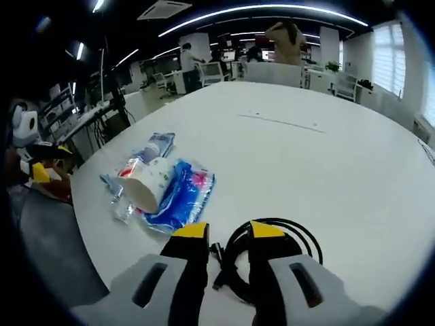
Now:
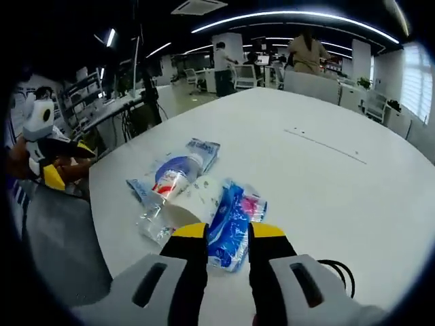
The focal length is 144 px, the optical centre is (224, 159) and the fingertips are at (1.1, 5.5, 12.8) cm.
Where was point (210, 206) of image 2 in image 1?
[159, 179]
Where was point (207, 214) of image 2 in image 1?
[155, 184]
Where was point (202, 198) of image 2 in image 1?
[152, 172]
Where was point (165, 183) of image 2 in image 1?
[126, 168]
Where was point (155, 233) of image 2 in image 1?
[123, 214]
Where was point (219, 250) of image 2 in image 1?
[172, 220]
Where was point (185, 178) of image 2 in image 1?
[142, 162]
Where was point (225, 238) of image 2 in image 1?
[178, 209]
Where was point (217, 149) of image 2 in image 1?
[173, 138]
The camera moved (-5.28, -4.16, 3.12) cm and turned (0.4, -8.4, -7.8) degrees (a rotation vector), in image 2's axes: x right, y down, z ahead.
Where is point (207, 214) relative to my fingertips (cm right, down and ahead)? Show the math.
Match in image 1: (155, 184)
Lens distortion: small
With the camera's turn undone = (155, 184) rotated by (-0.4, 8.4, 7.8) degrees = (177, 176)
Shift in y = 176 - 214 = -38 px
Pixels from centre = 176 - 159 = 17 px
Depth = (focal length · move down - pixels from centre · move ahead) / shift = (144 · (-4.16) - 17 · 3.12) / (-38) = (-599.04 - 53.04) / (-38) = -652.08 / (-38) = 17.2 cm
Right of the camera ≈ -2.1 cm
Down from the camera ≈ 7.0 cm
Offset = (right, down, depth) - fingertips = (-2.1, 7.0, 17.2) - (1.1, 5.5, 12.8) = (-3.2, 1.5, 4.4) cm
Is that point where the fingertips would close? no
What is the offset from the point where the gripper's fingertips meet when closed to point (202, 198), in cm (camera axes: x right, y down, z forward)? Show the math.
Match in image 1: (152, 172)
Lens distortion: small
With the camera's turn undone = (152, 172) rotated by (-0.4, 8.4, 7.8) degrees = (176, 164)
Shift in y = 164 - 198 = -34 px
Pixels from centre = 164 - 159 = 5 px
Depth = (focal length · move down - pixels from centre · move ahead) / shift = (144 · (-4.16) - 5 · 3.12) / (-34) = (-599.04 - 15.6) / (-34) = -614.64 / (-34) = 18.1 cm
Right of the camera ≈ -2.8 cm
Down from the camera ≈ 5.1 cm
Offset = (right, down, depth) - fingertips = (-2.8, 5.1, 18.1) - (1.1, 5.5, 12.8) = (-3.9, -0.4, 5.3) cm
Is that point where the fingertips would close? no
